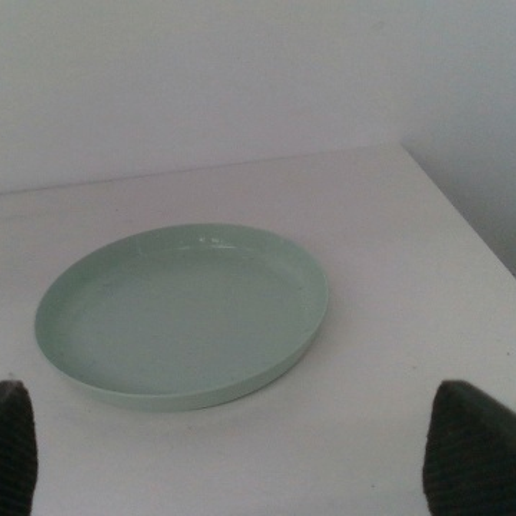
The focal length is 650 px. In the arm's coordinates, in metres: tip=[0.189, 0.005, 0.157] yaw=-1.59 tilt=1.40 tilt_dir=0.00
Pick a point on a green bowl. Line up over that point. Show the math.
Green bowl: at (184, 316)
Where the gripper would land: below the picture
Gap right in the picture ≈ -0.031 m
Gap up in the picture ≈ 0.261 m
Picture right, in the arm's axes = (cos(yaw), sin(yaw)) = (cos(-1.59), sin(-1.59)) = (-0.019, -1.000)
Picture up, in the arm's axes = (-sin(yaw), cos(yaw)) = (1.000, -0.019)
Move = gap right × picture right + gap up × picture up = -0.031 × (-0.019, -1.000) + 0.261 × (1.000, -0.019) = (0.262, 0.026) m
Goal = tip + move = (0.189, 0.005) + (0.262, 0.026) = (0.451, 0.031) m
Length of the move = √(0.262² + 0.026²) = 0.263 m
Lined up already (within 0.02 m)? 0.263 ≥ 0.02, so no
